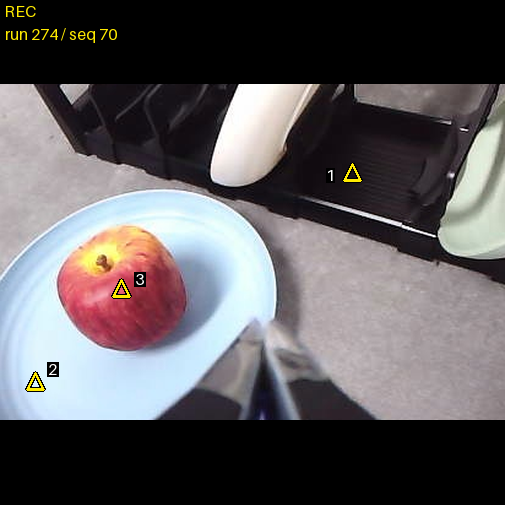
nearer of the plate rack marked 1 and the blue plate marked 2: The blue plate
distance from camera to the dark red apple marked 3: 31 cm
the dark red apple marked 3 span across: 7 cm
